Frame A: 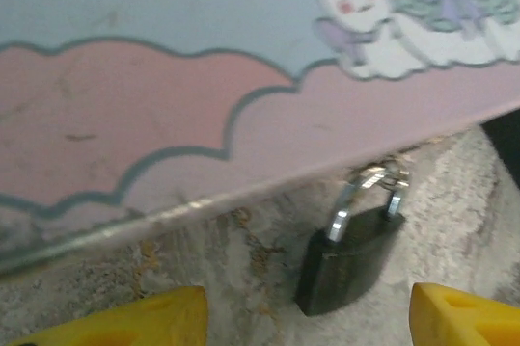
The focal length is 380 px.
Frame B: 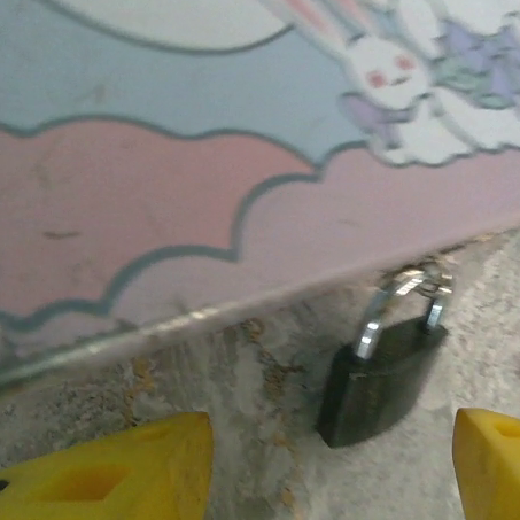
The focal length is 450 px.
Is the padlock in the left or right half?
Right
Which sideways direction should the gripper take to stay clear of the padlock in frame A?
Left
